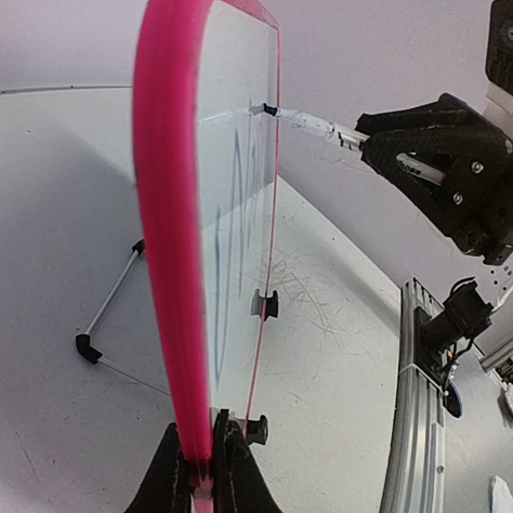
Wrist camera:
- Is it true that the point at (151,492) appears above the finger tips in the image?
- No.
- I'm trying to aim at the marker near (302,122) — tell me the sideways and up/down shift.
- 4.3cm to the right and 7.0cm up should do it.
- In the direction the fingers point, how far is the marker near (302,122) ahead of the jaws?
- 10.3cm more.
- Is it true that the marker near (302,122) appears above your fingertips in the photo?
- Yes.
